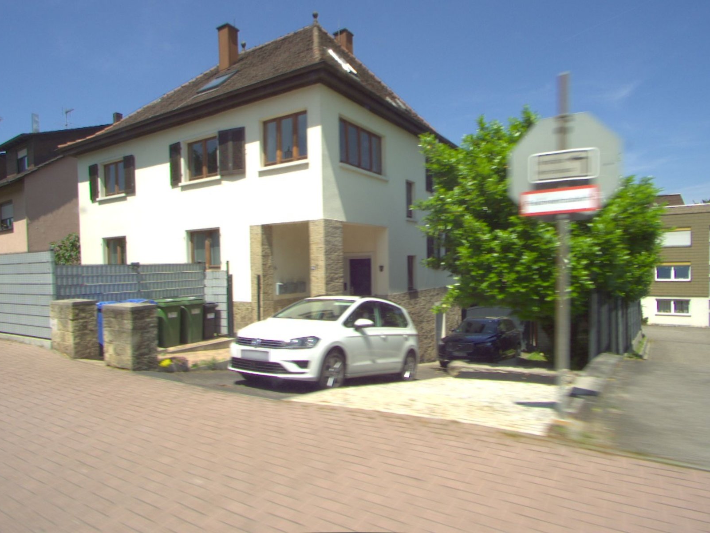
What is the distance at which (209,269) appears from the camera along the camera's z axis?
1363 cm

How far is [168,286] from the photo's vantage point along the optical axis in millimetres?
10864

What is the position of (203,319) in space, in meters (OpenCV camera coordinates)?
(-3.81, 1.29, 10.88)

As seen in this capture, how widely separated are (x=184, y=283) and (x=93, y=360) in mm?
3757

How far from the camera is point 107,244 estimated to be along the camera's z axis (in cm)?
1668

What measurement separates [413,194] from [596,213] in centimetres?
1230

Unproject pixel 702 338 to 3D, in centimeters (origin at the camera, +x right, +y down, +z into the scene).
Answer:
(2442, 489, 3075)

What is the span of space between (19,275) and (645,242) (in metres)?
14.6

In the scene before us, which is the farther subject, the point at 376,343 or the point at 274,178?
the point at 274,178

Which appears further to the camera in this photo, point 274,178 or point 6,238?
point 6,238

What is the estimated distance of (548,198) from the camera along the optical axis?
12.8ft

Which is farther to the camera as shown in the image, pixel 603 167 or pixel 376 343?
pixel 376 343

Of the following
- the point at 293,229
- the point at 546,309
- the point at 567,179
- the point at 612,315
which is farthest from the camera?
the point at 293,229

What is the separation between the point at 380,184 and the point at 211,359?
726 centimetres

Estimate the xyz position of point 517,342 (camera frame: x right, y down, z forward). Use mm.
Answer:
(7397, 3324, 19862)

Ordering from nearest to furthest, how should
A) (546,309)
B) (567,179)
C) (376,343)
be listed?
(567,179) → (376,343) → (546,309)

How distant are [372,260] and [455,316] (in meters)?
6.45

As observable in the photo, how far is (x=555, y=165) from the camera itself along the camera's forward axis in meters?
3.85

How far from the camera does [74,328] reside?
7.70 metres

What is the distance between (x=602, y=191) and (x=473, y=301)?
5390 millimetres

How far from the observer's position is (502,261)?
337 inches

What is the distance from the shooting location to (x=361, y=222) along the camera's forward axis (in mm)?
12532

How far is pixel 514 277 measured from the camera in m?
8.37
